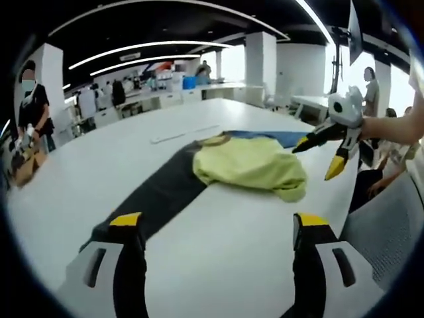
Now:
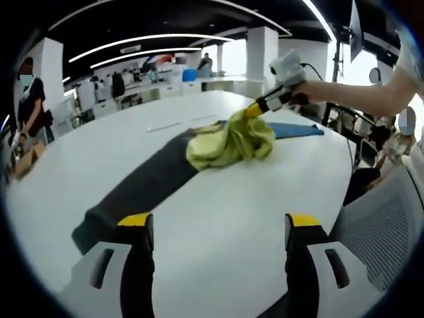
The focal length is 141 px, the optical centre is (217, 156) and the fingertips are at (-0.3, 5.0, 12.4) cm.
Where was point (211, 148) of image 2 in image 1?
[218, 161]
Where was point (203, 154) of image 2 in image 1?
[210, 168]
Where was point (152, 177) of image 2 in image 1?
[159, 192]
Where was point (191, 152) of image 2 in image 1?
[198, 166]
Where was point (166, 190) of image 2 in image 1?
[175, 206]
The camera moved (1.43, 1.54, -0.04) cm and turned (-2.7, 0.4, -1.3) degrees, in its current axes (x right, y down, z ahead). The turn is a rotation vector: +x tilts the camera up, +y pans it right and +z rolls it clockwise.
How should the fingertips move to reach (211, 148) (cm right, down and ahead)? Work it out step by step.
In image 1: (218, 161)
Lens distortion: small
Corrected for the turn = (218, 161) rotated by (2.7, -0.4, 1.3) degrees = (217, 154)
Shift in x = 217 − 211 = 6 px, too small to triangulate
Depth by eye ≈ 36.4 cm
Right of the camera = (x − centre x) × depth / focal length = (211 − 217) × 36.4 / 141 = -1.5 cm
Down from the camera = (y − centre y) × depth / focal length = (148 − 156) × 36.4 / 141 = -2.1 cm
Offset = (right, down, depth) − fingertips = (-1.5, -2.1, 36.4) − (-0.3, 5.0, 12.4) = (-1.2, -7.1, 24.0) cm
If I closed now, would that point be between the fingertips? no
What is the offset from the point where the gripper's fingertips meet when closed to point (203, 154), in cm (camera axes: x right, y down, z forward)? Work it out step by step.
In image 1: (210, 168)
Lens distortion: small
Corrected for the turn = (210, 168) rotated by (2.7, -0.4, 1.3) degrees = (209, 161)
Shift in y = 161 − 154 = 7 px, too small to triangulate
Depth by eye ≈ 32.2 cm
Right of the camera ≈ -3.4 cm
Down from the camera ≈ -0.5 cm
Offset = (right, down, depth) − fingertips = (-3.4, -0.5, 32.2) − (-0.3, 5.0, 12.4) = (-3.1, -5.5, 19.8) cm
If I closed now, would that point be between the fingertips? no
